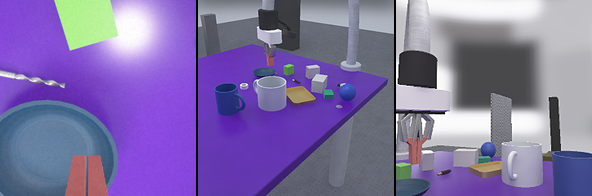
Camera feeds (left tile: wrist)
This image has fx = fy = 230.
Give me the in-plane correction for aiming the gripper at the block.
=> 0.0 inches right, then 3.0 inches up
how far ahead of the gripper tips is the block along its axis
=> roughly 0.7 inches
